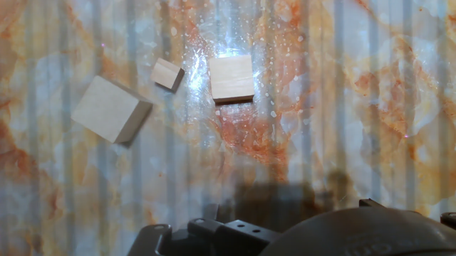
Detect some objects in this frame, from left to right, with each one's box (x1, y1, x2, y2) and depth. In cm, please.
1. wooden block: [71, 76, 152, 143], 36.7 cm
2. wooden block: [150, 58, 185, 91], 39.7 cm
3. wooden block: [209, 55, 254, 102], 38.0 cm

